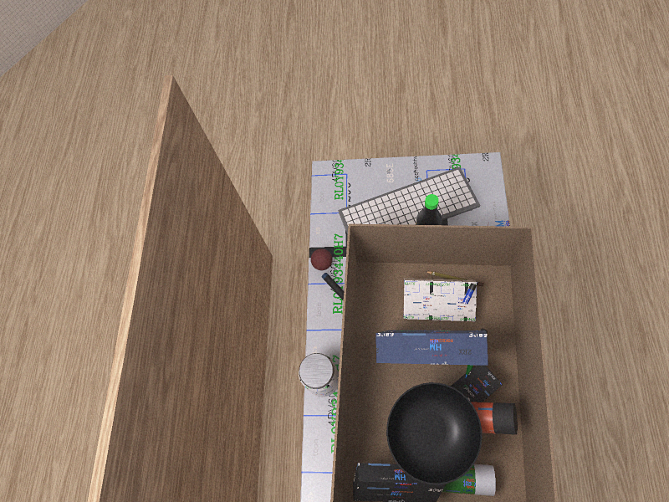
Depth to the bowl located at x=434, y=433, please.
(A) 6.7 feet
(B) 3.4 feet
Answer: (B)
Camera distance of the ball located at x=321, y=259?
(A) 8.0 feet
(B) 27.6 feet
(C) 14.9 feet
(D) 4.3 feet
Answer: (D)
Tell me the distance from the viewpoint to the box located at x=390, y=485.
(A) 5.5 feet
(B) 3.3 feet
(C) 9.4 feet
Answer: (B)
If you stretched a string from the bowl located at x=434, y=433 straight to the ball located at x=321, y=259, how long would it be?
(A) 1.1 feet
(B) 1.6 feet
Answer: (B)
Tell me the distance between the point at x=617, y=143 and the point at x=645, y=468.
(A) 4.3 feet
(B) 2.0 feet
(C) 9.1 feet
Answer: (A)
The box located at x=390, y=485 is how far from the point at x=504, y=386?
(A) 2.2 feet
(B) 1.2 feet
Answer: (B)
What depth would a depth sensor at the camera report for the point at x=645, y=468?
(A) 2.8 feet
(B) 5.7 feet
Answer: (B)
